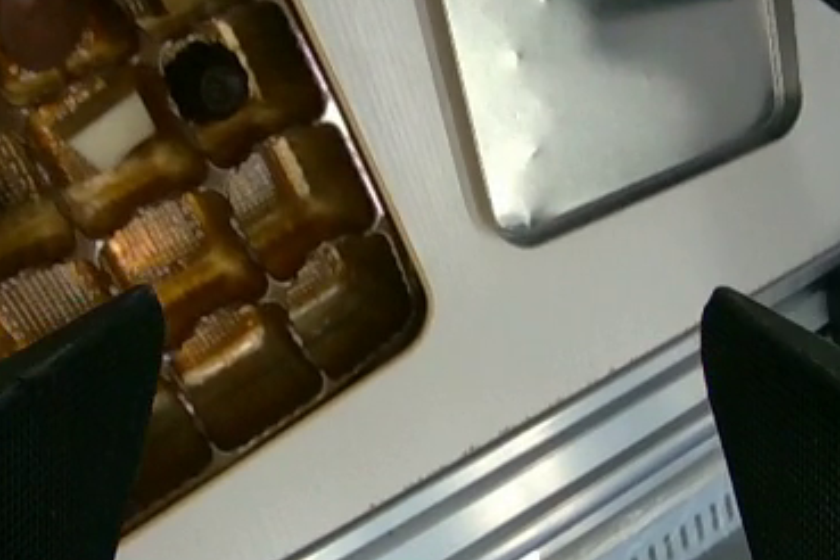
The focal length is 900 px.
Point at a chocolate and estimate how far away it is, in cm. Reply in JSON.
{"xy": [208, 80], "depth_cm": 28.6}
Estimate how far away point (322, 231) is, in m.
0.312
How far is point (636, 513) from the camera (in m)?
0.461
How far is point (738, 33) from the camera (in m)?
0.438
